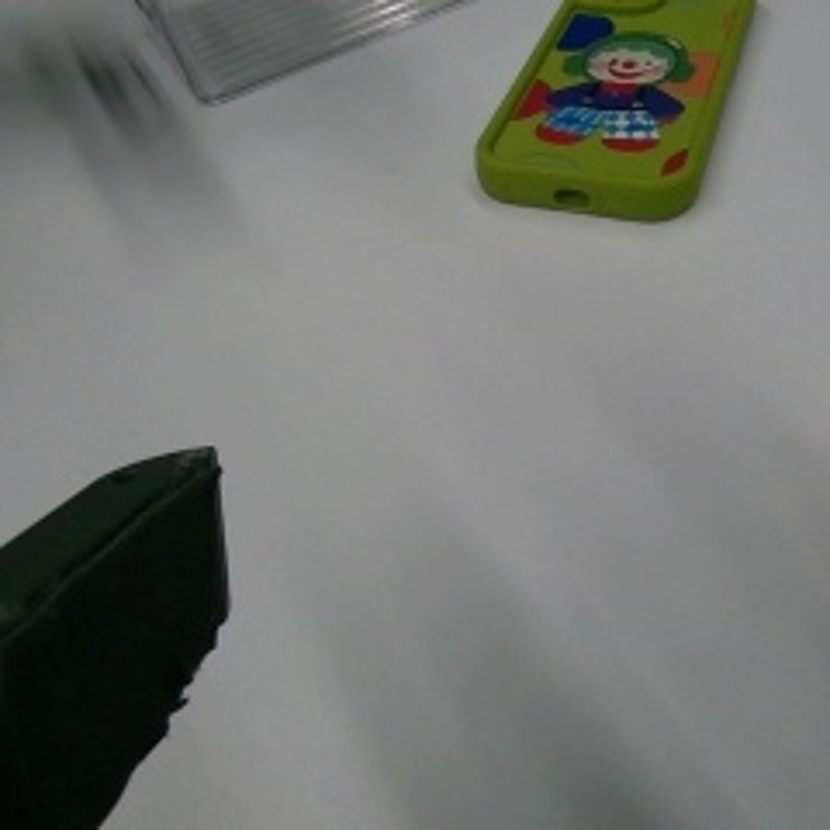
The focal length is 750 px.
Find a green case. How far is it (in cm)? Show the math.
Position in the image: (603, 126)
Edge pixels: (514, 87), (716, 113)
Span in pixels = √((716 - 514)² + (113 - 87)²) = 204 px
Real span ≈ 7.3 cm
Distance from the camera = focal length × real span / span in pixels = 750 × 7.3 / 204 = 26.8 cm
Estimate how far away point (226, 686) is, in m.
0.167
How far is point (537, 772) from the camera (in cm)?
14.9
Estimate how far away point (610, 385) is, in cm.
20.3
